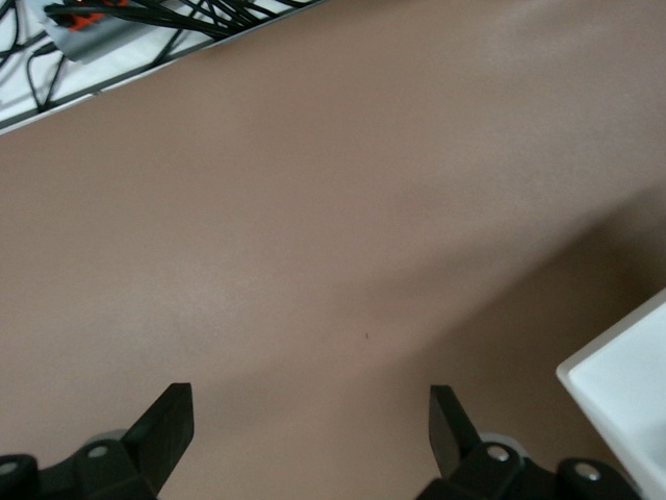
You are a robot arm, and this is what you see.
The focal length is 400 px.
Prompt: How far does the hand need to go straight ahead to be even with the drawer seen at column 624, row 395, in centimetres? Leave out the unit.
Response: 5.3

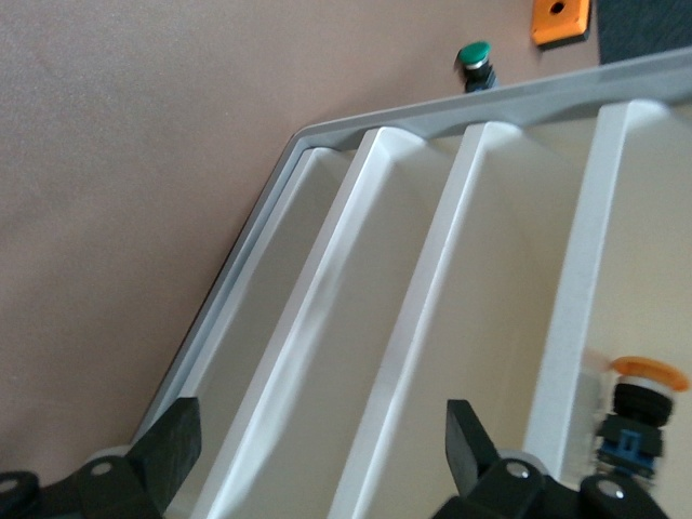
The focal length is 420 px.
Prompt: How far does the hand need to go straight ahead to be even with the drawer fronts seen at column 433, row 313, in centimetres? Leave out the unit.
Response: 3.5

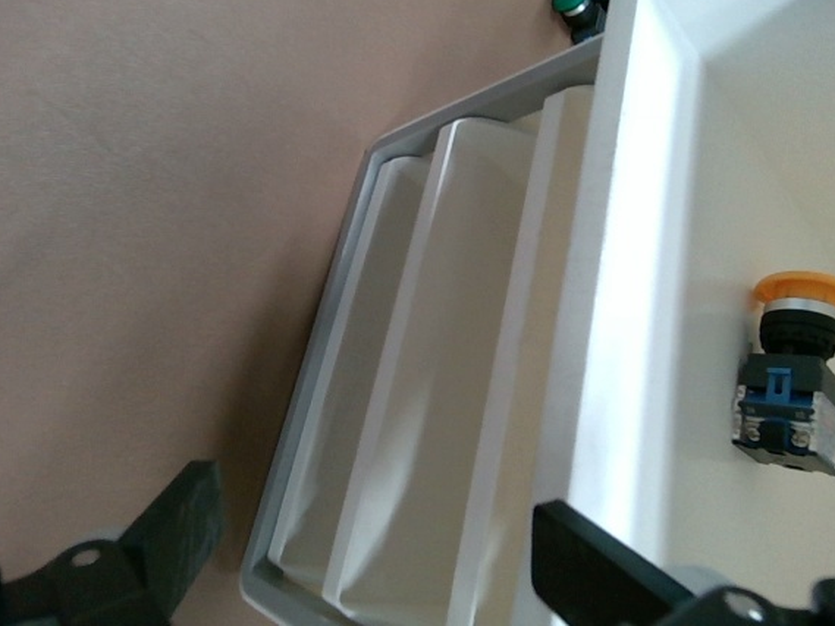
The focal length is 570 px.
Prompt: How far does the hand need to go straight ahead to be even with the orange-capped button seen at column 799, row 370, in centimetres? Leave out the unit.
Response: 5.1

